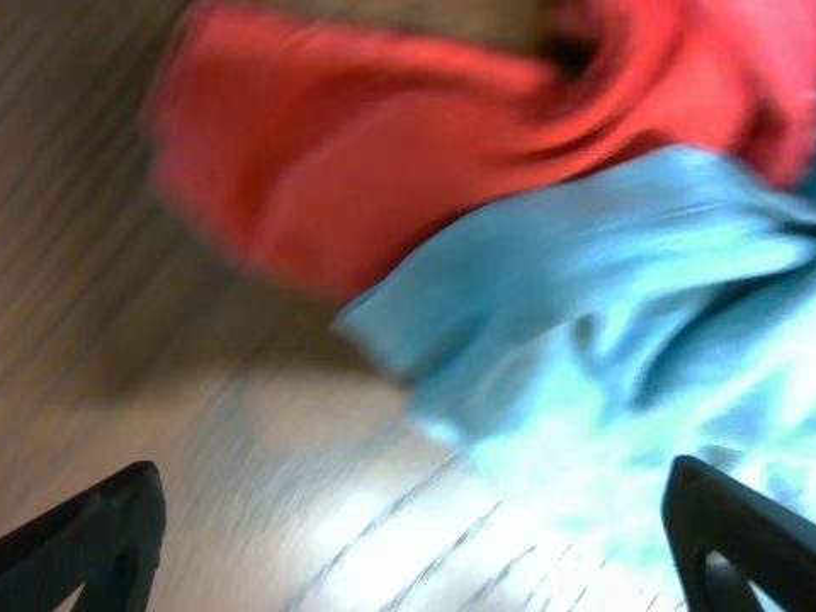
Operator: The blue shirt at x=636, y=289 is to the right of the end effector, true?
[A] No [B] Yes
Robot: B
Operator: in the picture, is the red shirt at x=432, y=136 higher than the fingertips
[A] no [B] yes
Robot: B
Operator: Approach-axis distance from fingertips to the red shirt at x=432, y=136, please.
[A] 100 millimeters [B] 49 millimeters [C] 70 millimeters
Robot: B
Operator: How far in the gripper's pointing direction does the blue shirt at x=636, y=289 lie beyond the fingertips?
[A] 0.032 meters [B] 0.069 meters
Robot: A
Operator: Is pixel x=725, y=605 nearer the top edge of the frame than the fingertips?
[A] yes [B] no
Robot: B
